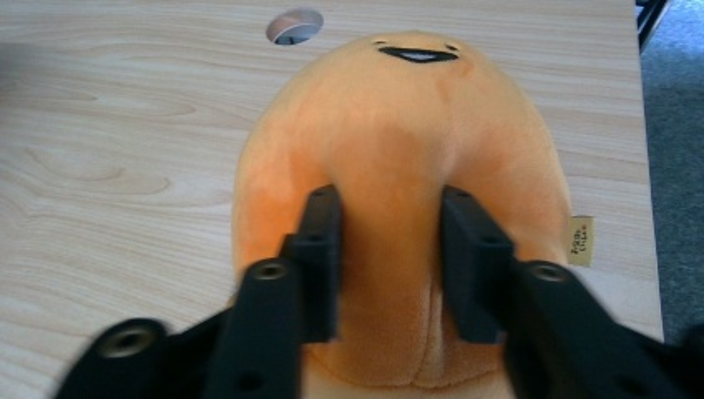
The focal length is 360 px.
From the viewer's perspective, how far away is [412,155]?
0.312 feet

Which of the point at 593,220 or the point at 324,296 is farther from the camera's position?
the point at 593,220

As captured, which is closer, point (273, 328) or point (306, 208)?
point (273, 328)

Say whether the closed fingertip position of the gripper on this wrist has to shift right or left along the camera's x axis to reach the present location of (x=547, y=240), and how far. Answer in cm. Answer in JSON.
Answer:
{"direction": "right", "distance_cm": 4.7}

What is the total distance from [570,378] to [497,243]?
29 mm

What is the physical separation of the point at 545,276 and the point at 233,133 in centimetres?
22.6

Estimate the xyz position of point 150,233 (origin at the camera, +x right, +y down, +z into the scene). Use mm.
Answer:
(-123, 21, 220)

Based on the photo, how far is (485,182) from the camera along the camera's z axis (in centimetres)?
10.2

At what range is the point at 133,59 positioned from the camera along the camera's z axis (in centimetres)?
31.5

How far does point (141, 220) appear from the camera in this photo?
0.740ft

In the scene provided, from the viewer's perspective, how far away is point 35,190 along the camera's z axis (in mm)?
253

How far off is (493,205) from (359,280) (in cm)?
4.4

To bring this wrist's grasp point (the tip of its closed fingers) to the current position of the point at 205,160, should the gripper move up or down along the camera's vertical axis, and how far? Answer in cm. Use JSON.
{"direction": "up", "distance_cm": 3.2}

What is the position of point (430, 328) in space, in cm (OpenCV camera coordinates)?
(2.1, 3.4, 9.4)

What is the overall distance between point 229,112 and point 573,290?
24.9 cm

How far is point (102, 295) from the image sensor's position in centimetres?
20.4

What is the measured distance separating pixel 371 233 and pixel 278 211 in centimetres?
3.3

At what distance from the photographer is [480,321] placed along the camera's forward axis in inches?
3.09

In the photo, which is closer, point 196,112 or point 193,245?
point 193,245

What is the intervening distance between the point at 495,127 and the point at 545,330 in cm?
6.2

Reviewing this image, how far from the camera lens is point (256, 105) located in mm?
261

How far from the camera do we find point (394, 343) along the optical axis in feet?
0.310

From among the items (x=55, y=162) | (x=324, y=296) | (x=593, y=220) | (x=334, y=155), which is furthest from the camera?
(x=55, y=162)

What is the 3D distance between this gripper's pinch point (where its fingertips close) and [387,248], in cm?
2.0

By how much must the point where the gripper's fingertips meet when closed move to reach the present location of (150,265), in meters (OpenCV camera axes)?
(-0.126, 0.032, 0.096)

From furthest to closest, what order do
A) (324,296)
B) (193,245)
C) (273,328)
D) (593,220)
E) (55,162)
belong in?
(55,162), (193,245), (593,220), (324,296), (273,328)

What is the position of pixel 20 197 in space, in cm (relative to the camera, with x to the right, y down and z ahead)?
(-23.3, -0.1, 25.2)
